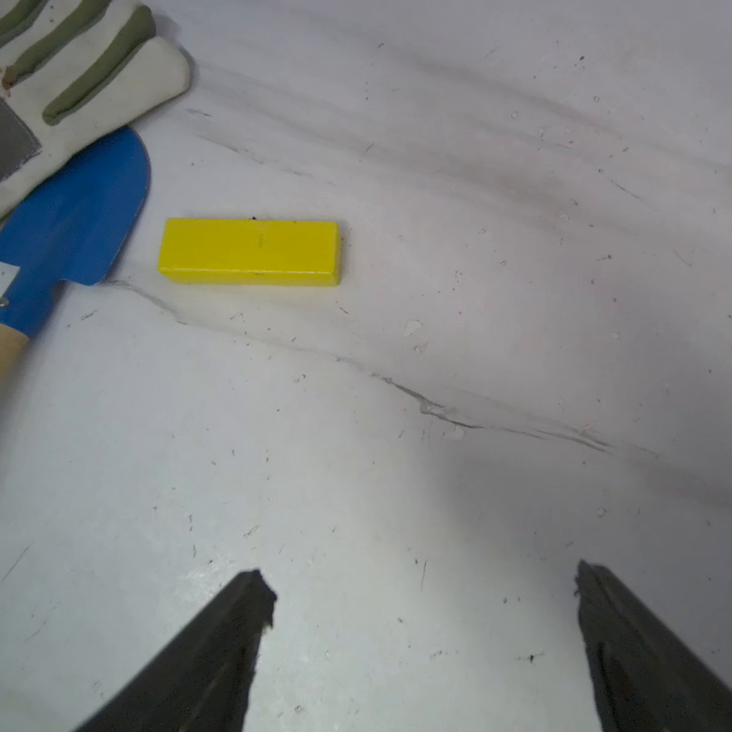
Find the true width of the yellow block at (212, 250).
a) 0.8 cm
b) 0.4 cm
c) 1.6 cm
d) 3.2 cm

d

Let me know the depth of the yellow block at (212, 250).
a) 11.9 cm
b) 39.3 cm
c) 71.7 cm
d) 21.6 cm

d

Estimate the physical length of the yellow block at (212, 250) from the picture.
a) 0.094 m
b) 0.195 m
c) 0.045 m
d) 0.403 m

a

